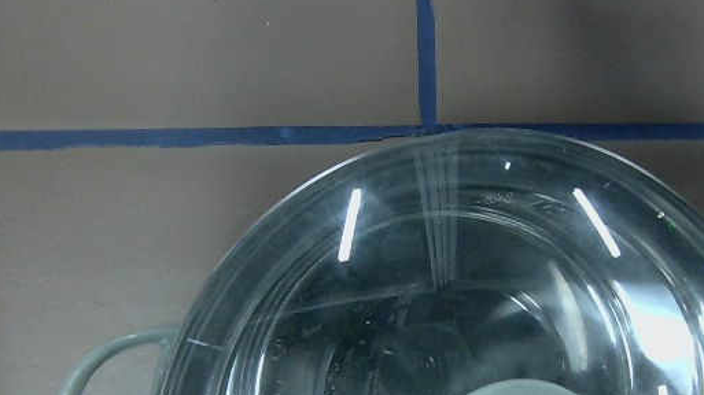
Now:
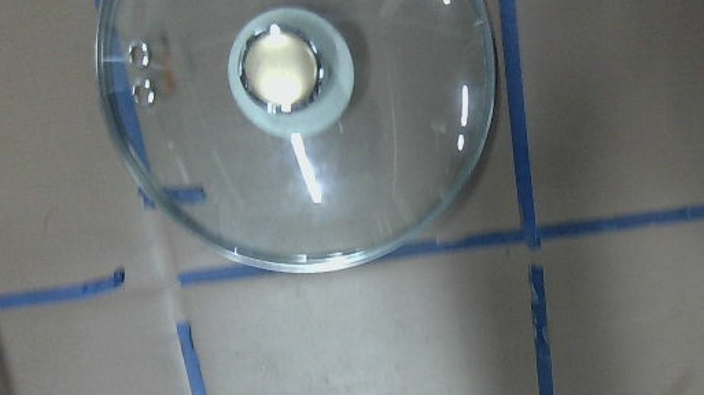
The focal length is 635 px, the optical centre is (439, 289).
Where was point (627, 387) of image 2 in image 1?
out of view
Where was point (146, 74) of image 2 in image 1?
out of view
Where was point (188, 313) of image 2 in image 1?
out of view
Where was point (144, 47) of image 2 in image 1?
out of view
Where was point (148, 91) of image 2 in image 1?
out of view
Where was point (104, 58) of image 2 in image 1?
out of view
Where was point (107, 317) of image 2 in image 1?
out of view
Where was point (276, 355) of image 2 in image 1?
out of view
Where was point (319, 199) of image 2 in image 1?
out of view
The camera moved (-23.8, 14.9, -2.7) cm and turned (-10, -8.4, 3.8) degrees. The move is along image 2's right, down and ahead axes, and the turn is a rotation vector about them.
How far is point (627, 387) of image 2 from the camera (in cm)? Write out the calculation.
In image 1: out of view, so can't triangulate
Depth: about 44.9 cm
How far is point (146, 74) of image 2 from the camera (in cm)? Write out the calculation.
In image 1: out of view, so can't triangulate
Depth: about 39.0 cm
